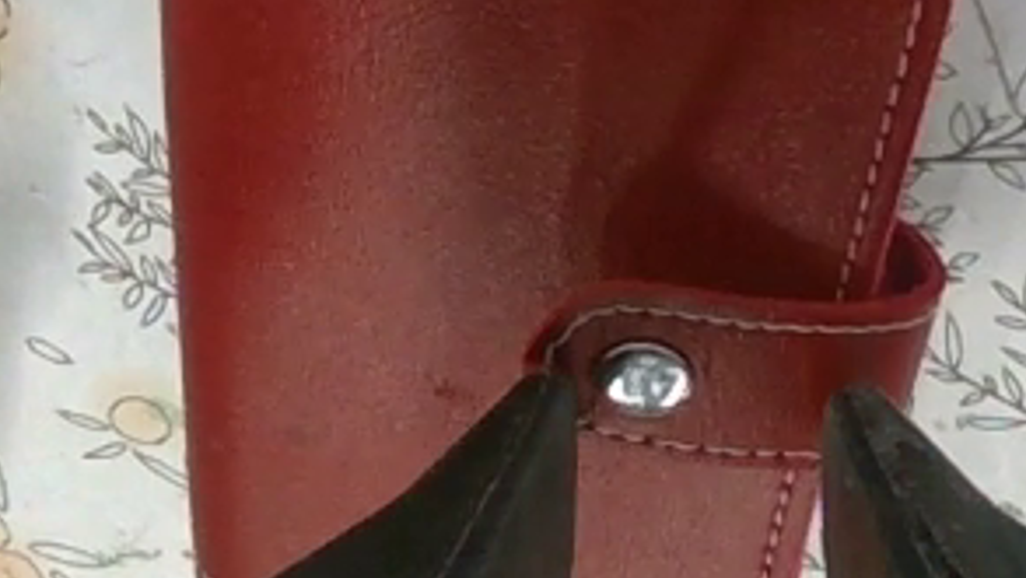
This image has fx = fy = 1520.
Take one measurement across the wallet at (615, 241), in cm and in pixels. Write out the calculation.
True span ≈ 8.1 cm
Opposite edges: (177, 236), (930, 246)
Apparent span = √((930 - 177)² + (246 - 236)²) = 753 px
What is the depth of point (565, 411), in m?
0.138
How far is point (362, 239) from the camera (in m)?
0.155
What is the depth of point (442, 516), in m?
0.105
